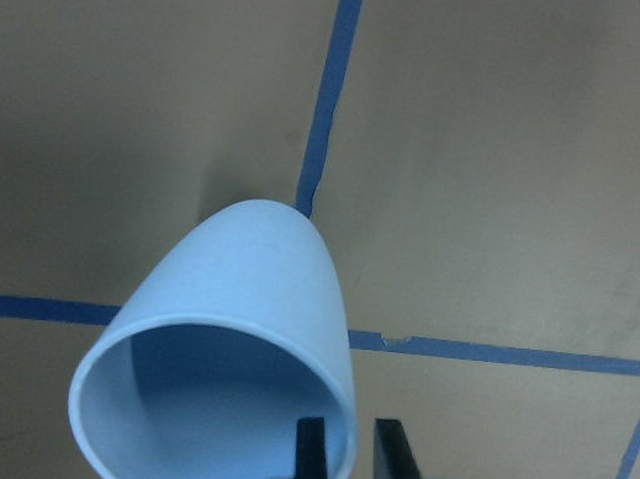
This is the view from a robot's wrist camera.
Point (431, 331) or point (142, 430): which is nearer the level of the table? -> Point (431, 331)
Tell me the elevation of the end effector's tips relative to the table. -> About 0.117m
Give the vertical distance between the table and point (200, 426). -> About 0.089m
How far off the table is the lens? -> About 0.247m
